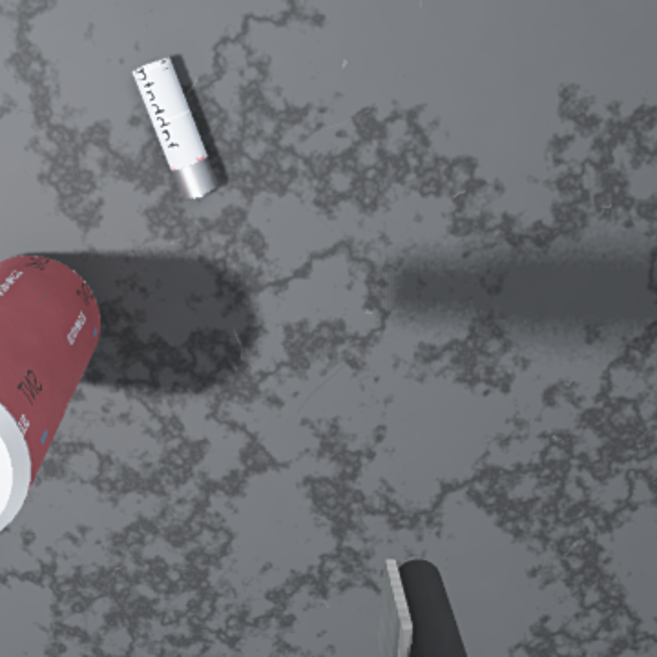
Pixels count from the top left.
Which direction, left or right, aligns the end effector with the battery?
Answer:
left
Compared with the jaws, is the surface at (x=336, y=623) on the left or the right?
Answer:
right
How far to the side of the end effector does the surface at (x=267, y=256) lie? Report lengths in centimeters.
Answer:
right 1.8
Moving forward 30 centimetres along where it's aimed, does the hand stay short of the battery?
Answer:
nope
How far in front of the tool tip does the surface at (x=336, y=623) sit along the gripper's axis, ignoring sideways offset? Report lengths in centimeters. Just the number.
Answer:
21.0
